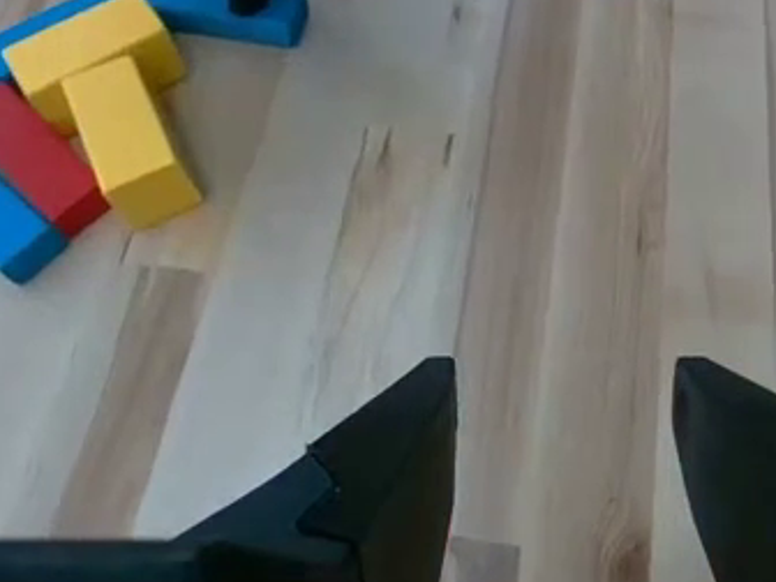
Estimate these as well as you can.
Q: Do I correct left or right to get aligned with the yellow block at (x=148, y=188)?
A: Left, judging by the image.
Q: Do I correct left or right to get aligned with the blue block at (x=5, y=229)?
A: Left, judging by the image.
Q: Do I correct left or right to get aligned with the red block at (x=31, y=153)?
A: Left, judging by the image.
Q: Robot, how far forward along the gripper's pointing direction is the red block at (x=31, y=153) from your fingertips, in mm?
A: About 203 mm along the axis.
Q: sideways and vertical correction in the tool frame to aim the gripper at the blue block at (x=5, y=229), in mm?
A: You'd move 201 mm left and 31 mm down.
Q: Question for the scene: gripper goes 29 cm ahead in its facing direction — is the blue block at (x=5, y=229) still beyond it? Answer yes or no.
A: no
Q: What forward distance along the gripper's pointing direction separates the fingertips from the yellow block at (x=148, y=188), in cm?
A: Looks like 18.5 cm.
